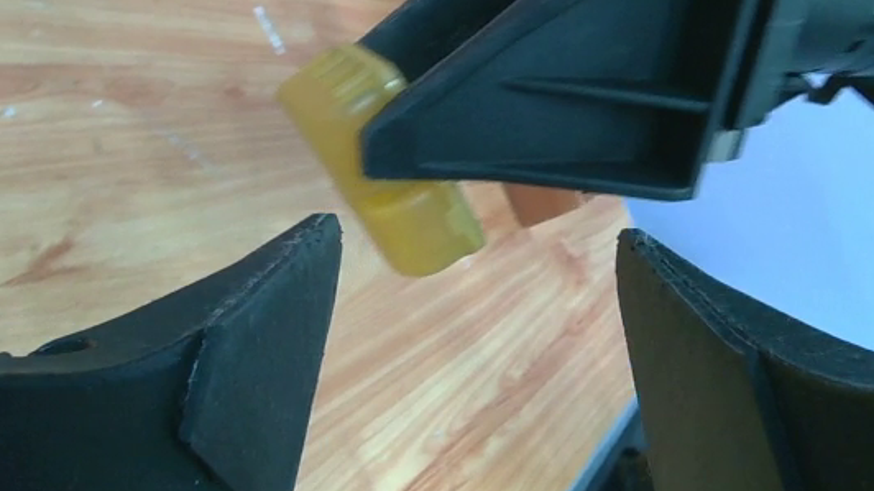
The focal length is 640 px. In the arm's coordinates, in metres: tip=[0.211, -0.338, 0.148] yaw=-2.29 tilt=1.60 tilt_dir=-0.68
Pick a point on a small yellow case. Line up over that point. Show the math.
Small yellow case: at (424, 227)
Spot straight below the gripper: (417, 266)
Gap right in the picture ≈ -0.005 m
Gap up in the picture ≈ 0.007 m
Picture right, in the arm's axes = (cos(yaw), sin(yaw)) = (cos(-2.29), sin(-2.29)) = (-0.659, -0.752)
Picture up, in the arm's axes = (-sin(yaw), cos(yaw)) = (0.752, -0.659)
Move = gap right × picture right + gap up × picture up = -0.005 × (-0.659, -0.752) + 0.007 × (0.752, -0.659) = (0.009, -0.001) m
New position = tip + move = (0.211, -0.338) + (0.009, -0.001) = (0.220, -0.339) m
Distance to move = √(0.009² + (-0.001)²) = 0.009 m
Lined up before the move (within 0.02 m)? 0.009 < 0.02, so yes
